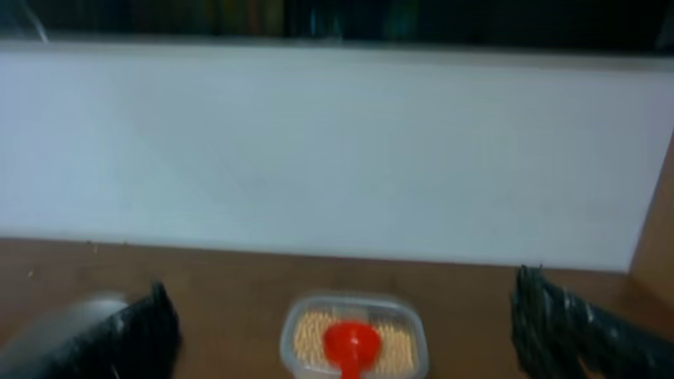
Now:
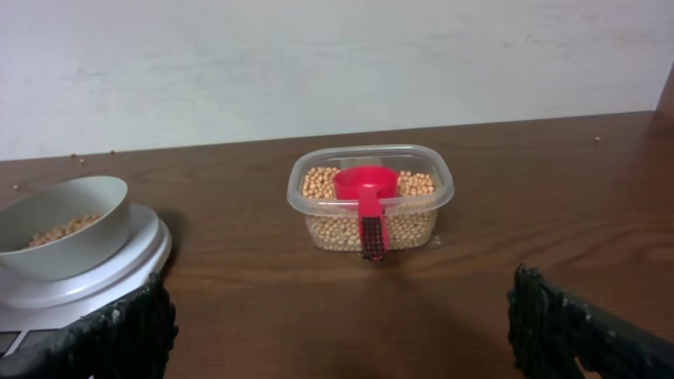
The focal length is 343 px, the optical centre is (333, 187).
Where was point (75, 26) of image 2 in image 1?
[121, 141]
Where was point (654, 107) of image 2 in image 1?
[626, 268]
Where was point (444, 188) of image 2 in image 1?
[420, 366]
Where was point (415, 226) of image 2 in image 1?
out of view
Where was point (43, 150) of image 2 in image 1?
[63, 233]
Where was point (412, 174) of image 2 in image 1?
[395, 331]
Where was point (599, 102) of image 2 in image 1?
[576, 258]
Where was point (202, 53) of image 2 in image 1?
[225, 174]
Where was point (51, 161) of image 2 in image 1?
[67, 243]
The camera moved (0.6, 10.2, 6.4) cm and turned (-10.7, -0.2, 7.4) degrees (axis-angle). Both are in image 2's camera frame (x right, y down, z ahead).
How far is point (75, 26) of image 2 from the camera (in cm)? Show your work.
Same point in image 1: (121, 141)
Lens distortion: small
Corrected for the turn = (121, 141) rotated by (10.7, 0.2, -7.4) degrees = (107, 103)
Shift in y = 103 - 26 = 77 px
Pixels from centre = 103 - 187 = -84 px
Depth = (focal length · move down - pixels from centre · move ahead) / shift = (343 · 10.2 - (-84) · 6.4) / 77 = (3498.6 - (-537.6)) / 77 = 4036.2 / 77 = 52.4 cm
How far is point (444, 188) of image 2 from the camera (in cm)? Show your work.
Same point in image 1: (420, 366)
Lens distortion: small
Corrected for the turn = (420, 366) rotated by (10.7, 0.2, -7.4) degrees = (432, 280)
Shift in y = 280 - 188 = 92 px
Pixels from centre = 280 - 187 = 93 px
Depth = (focal length · move down - pixels from centre · move ahead) / shift = (343 · 10.2 - 93 · 6.4) / 92 = (3498.6 - 595.2) / 92 = 2903.4 / 92 = 31.6 cm
